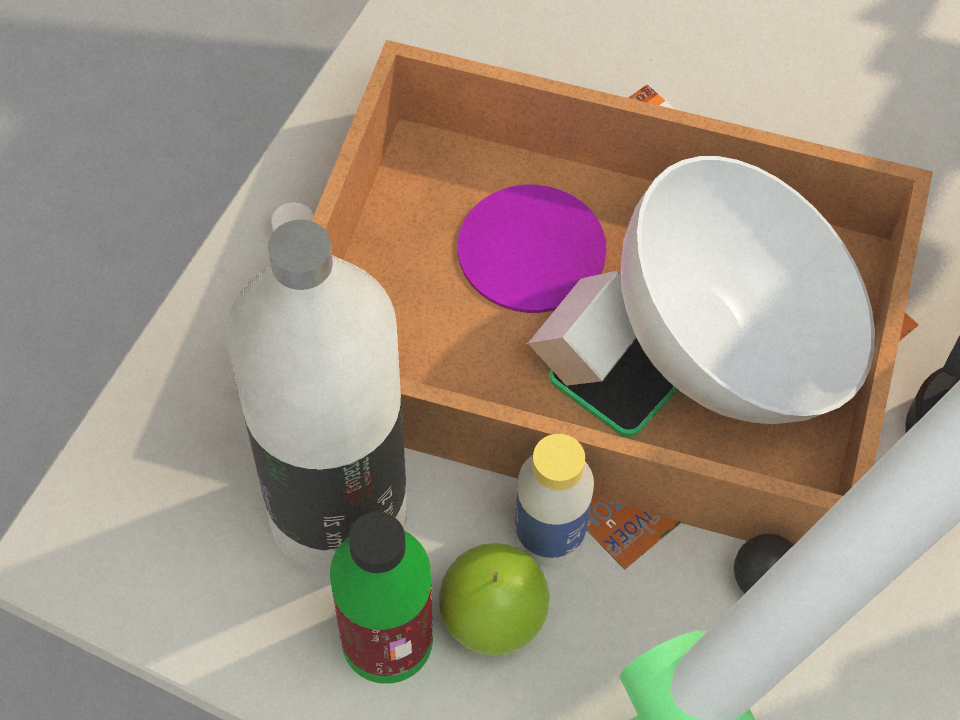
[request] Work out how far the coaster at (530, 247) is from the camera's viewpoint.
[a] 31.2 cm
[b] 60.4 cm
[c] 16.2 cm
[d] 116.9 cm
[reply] [d]
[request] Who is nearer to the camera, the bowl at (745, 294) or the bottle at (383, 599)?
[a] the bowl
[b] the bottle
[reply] [b]
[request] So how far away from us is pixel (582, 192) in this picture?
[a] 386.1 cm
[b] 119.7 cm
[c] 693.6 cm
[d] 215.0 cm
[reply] [b]
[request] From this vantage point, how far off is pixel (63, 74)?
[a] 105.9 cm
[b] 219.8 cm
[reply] [b]
